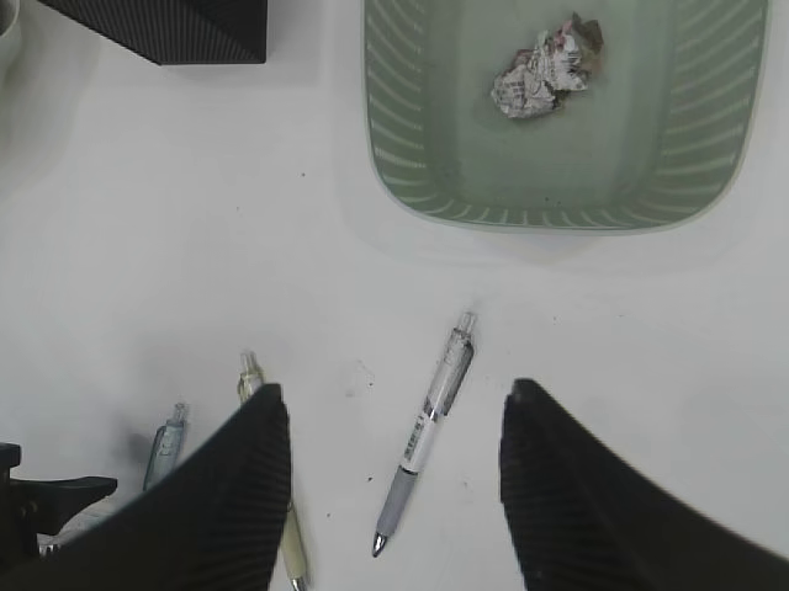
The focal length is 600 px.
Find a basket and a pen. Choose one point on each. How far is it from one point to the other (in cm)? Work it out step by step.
Basket: at (639, 153), depth ≈ 31.4 cm
Pen: at (459, 351), depth ≈ 33.4 cm
Offset across the image ≈ 13.9 cm
Depth offset = 33.4 - 31.4 = 2.0 cm
Distance = √(offset across the image² + depth offset²) = √(13.9² + 2.0²) = 14.0 cm
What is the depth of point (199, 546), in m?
0.07
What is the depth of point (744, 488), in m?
0.32
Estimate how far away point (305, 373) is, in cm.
36.1
